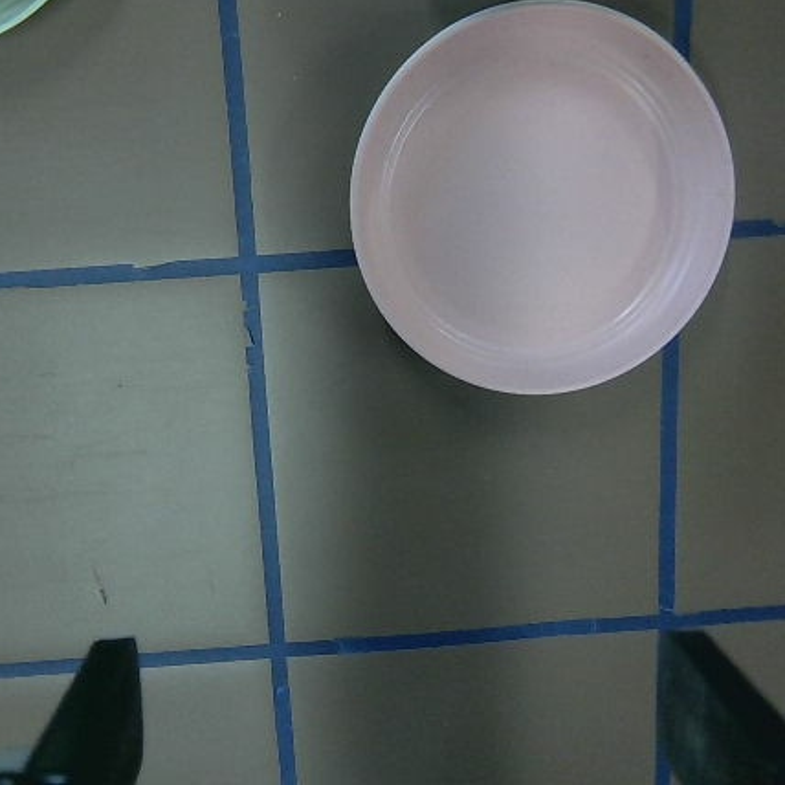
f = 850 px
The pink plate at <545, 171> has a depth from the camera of 46.6 centimetres.
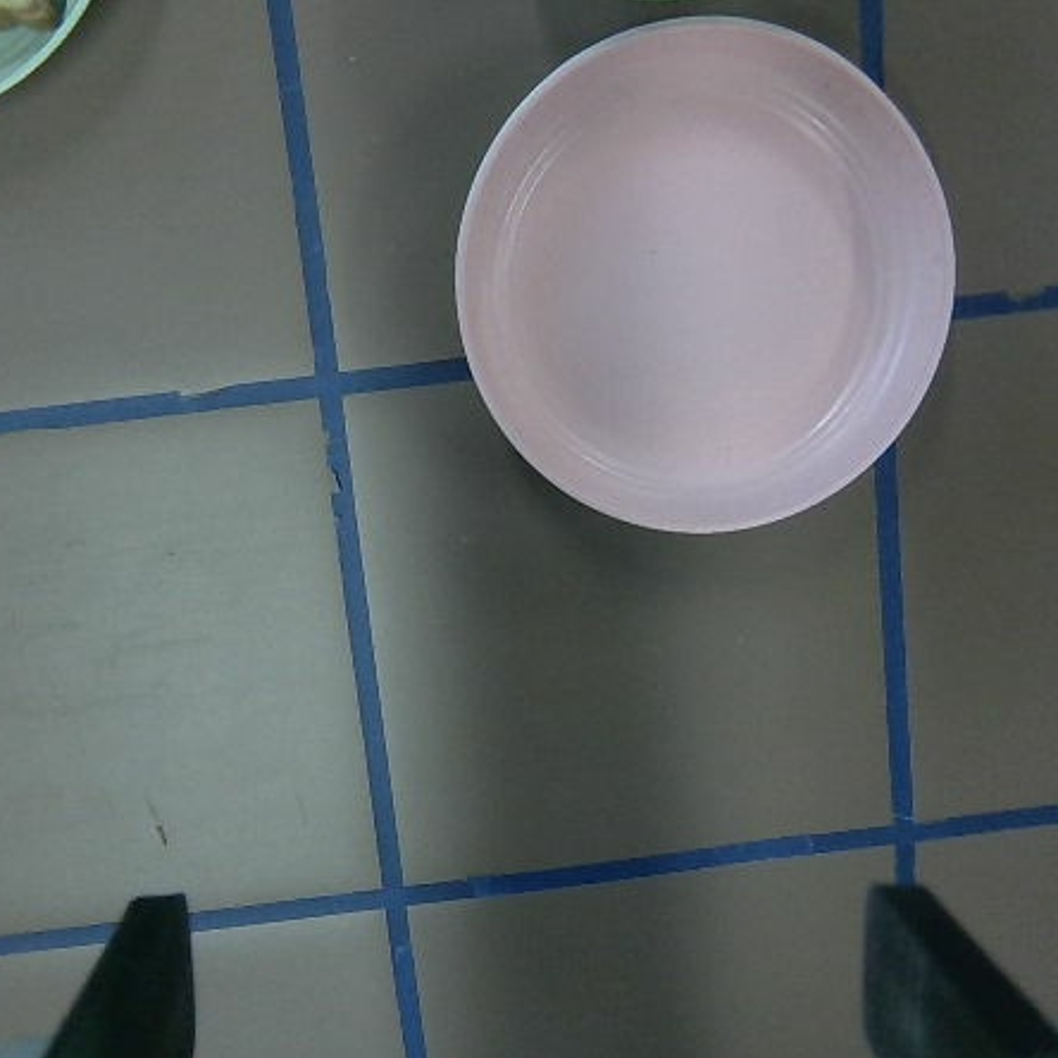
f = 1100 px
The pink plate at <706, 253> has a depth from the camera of 46.7 centimetres.
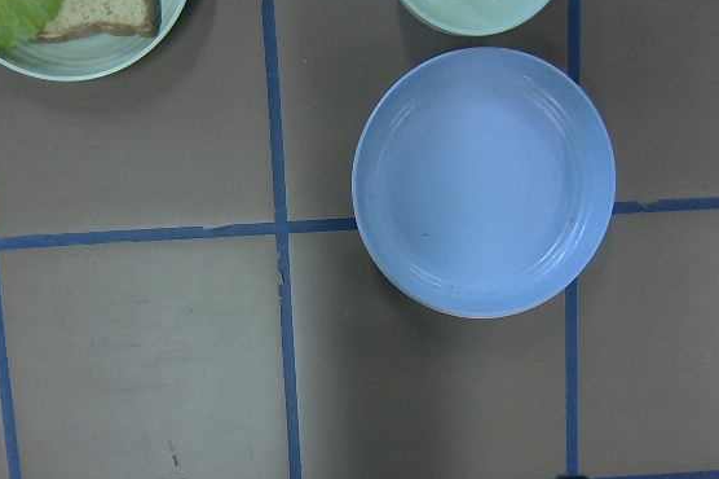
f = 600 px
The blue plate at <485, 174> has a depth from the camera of 48.7 centimetres.
